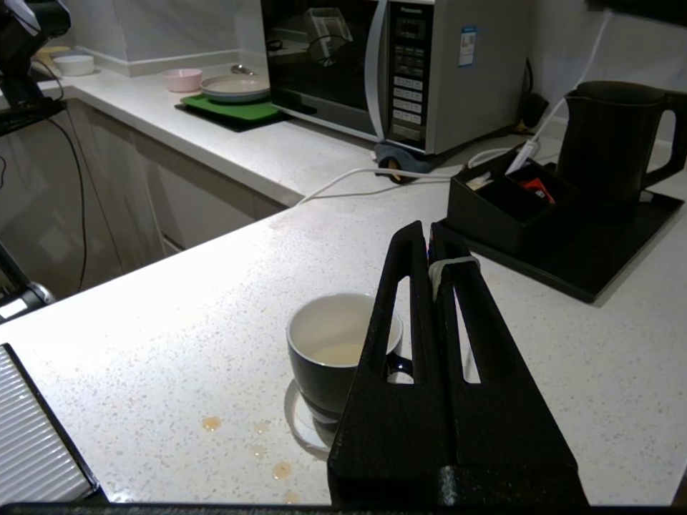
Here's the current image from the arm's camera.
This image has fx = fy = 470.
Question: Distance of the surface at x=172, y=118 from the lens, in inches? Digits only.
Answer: 46.7

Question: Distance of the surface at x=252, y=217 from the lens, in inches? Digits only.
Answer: 40.0

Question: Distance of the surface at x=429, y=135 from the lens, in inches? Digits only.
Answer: 32.9

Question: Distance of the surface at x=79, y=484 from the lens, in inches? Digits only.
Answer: 8.2

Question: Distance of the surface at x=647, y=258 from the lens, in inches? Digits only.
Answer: 23.4

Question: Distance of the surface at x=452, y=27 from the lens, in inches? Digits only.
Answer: 30.0

